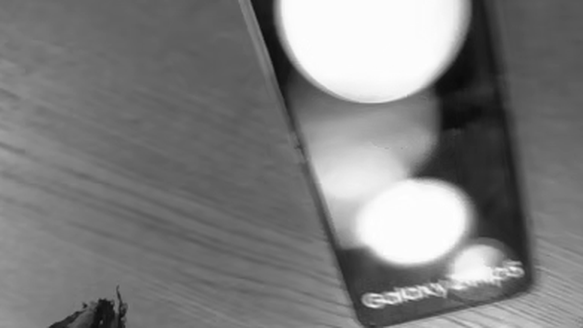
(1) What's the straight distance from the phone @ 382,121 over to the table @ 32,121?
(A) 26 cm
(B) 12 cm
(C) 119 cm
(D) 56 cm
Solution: (B)
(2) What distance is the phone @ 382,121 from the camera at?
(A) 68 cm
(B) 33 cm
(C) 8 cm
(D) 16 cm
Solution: (D)
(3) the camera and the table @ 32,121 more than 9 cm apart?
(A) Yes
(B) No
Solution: (A)
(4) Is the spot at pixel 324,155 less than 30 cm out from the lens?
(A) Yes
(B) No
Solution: (A)
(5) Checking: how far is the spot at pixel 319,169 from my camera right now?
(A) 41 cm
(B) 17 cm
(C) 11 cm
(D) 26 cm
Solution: (B)
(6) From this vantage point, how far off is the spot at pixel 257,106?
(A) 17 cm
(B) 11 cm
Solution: (A)
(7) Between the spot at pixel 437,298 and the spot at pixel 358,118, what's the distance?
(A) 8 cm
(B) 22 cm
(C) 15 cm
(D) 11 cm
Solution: (A)
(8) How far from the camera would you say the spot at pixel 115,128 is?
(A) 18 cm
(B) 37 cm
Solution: (A)
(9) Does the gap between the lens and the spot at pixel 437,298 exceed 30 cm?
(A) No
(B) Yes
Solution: (A)
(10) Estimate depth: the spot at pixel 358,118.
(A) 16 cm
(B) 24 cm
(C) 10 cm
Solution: (A)
